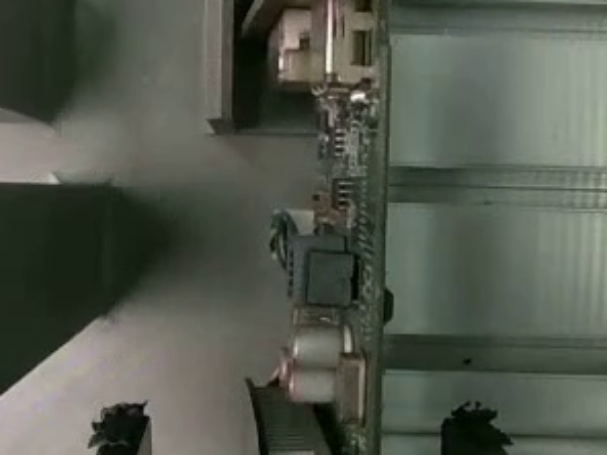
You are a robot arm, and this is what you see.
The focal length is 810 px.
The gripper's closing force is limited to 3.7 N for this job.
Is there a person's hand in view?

No, there isn't.

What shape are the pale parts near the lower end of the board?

They look rounded, like short cylinders.

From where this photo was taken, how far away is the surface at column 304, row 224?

From the lens, the surface at column 304, row 224 is about 14.3 cm away.

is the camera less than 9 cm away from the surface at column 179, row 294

No

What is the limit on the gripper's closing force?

The closing force is limited to 3.7 N.

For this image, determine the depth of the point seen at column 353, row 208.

The camera's distance to the point seen at column 353, row 208 comes out to 11.4 cm.

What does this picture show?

A green circuit board with many components is seen nearly edge-on, between a plain grey surface on the left and ridged metal-looking panels on the right.

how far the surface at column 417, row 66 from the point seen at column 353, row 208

A string stretched from the surface at column 417, row 66 to the point seen at column 353, row 208 would measure 8.5 cm.

